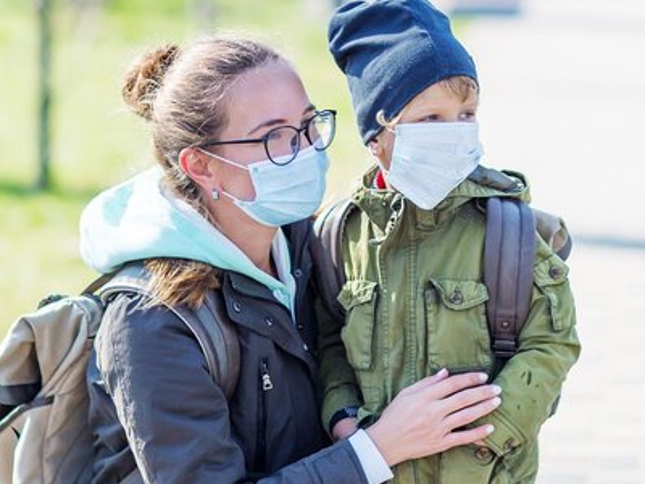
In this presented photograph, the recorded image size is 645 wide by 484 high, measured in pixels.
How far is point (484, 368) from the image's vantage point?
312 cm

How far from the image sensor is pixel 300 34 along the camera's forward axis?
15.2m

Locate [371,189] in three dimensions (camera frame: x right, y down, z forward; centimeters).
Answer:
(9, -9, 320)

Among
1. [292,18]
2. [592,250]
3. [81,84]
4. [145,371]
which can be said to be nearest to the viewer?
[145,371]

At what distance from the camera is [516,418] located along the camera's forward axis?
10.0 feet

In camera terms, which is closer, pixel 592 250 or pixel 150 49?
pixel 150 49

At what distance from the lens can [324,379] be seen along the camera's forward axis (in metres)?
3.22

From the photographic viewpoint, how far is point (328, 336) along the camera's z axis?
3275 mm

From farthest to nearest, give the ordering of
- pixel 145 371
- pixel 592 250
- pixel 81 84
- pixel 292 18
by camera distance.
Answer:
pixel 292 18, pixel 81 84, pixel 592 250, pixel 145 371

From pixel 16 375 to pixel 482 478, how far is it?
0.82m

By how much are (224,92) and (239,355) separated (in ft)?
1.48

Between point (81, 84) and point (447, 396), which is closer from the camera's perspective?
point (447, 396)

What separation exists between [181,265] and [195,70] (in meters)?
0.34

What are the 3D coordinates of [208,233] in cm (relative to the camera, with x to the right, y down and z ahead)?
(-19, -2, 306)

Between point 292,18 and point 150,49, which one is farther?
point 292,18

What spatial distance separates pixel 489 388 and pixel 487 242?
0.27 m

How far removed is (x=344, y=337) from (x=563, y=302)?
0.40 m

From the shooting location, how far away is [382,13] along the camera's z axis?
3.13m

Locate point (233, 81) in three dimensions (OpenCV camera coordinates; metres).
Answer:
(-0.15, -0.28, 3.08)

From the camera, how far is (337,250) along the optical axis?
328cm

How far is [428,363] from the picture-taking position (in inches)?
122

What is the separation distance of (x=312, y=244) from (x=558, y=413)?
10.3 feet

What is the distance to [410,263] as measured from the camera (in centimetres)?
314
